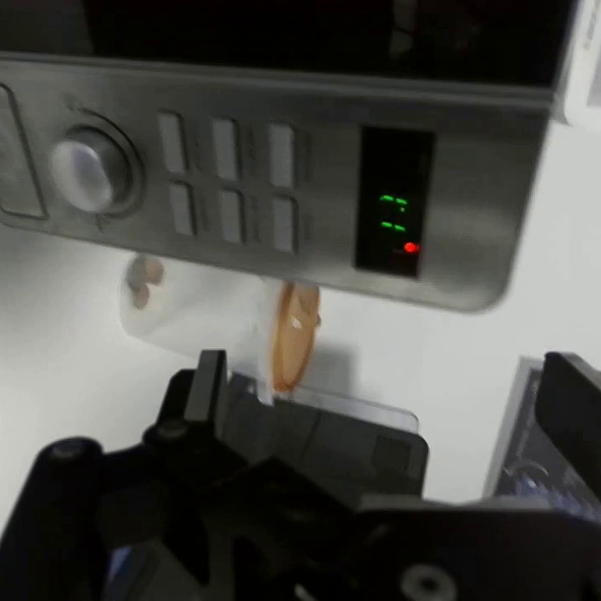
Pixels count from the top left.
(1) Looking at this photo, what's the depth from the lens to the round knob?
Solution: Roughly 9.0 in.
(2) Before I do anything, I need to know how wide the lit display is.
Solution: 0.9 in or so.
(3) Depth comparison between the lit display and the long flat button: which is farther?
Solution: The more distant is the long flat button.
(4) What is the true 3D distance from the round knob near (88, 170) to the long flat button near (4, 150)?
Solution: The distance is about 2.0 in.
